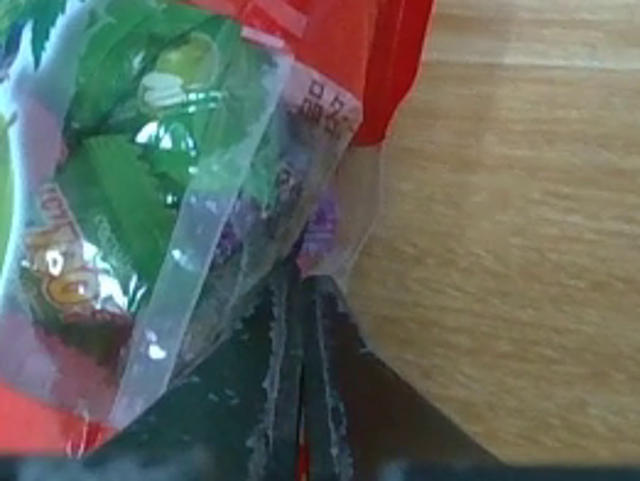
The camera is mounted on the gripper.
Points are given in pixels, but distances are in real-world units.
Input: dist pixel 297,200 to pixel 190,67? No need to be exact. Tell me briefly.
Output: It comes to 23mm.
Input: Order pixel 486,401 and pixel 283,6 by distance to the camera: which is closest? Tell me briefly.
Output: pixel 283,6
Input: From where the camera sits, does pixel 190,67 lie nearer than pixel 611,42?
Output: yes
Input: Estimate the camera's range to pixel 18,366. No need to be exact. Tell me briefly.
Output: Looks like 118mm.
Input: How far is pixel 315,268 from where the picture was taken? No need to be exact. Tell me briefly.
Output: 137mm, roughly.
